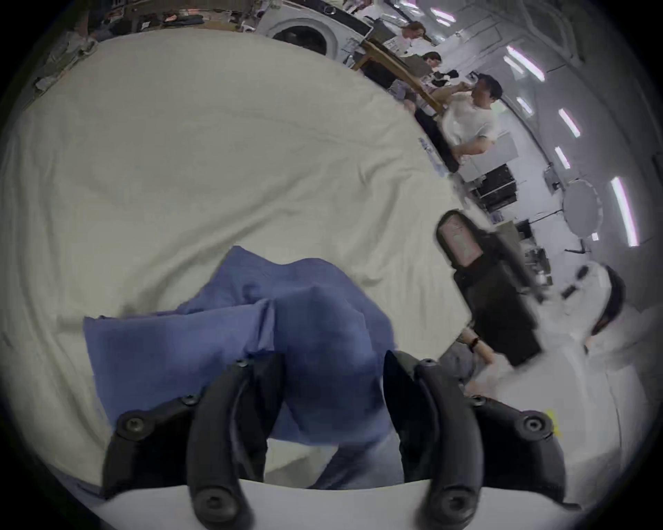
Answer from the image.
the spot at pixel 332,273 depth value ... 203 mm.
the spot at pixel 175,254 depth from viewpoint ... 127 mm.
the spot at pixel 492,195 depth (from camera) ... 4263 mm.
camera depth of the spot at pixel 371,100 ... 490 mm.
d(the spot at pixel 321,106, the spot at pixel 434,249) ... 384 mm.
